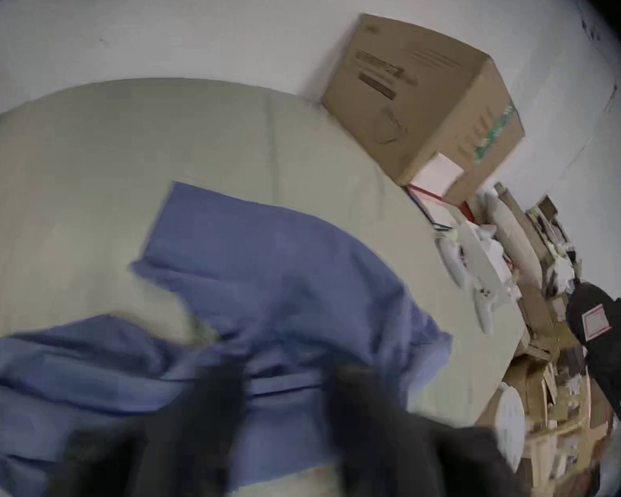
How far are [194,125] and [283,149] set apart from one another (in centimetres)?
20.1

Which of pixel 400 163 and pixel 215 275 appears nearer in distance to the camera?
pixel 215 275

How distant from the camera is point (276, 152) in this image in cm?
43.7

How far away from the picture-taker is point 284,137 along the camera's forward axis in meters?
0.50

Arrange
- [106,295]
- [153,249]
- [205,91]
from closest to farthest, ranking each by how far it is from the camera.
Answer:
[106,295]
[153,249]
[205,91]

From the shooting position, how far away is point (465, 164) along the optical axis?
0.64 m

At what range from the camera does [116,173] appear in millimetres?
238

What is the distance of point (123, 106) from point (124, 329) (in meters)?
0.57

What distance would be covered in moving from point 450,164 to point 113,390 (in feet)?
2.88

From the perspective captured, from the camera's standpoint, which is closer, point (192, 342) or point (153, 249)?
point (192, 342)

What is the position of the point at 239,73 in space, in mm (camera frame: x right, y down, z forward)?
(-247, -684, 678)

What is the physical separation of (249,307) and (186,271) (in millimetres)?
73

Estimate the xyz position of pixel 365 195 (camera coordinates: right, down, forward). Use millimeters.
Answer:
(122, -115, 479)

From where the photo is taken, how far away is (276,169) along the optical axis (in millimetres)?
394

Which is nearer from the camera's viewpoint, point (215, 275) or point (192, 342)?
point (192, 342)

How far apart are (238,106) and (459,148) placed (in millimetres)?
665

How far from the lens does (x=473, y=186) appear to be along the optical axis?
782 millimetres

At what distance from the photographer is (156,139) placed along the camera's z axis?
1.042 ft

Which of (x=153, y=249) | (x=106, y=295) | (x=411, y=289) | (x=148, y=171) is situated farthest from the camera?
(x=411, y=289)

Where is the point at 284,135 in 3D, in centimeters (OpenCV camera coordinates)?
(-5.7, -27.8, 50.8)

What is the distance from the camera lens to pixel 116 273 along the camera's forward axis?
0.17 m

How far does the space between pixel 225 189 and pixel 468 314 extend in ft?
1.78

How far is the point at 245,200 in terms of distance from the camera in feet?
1.02
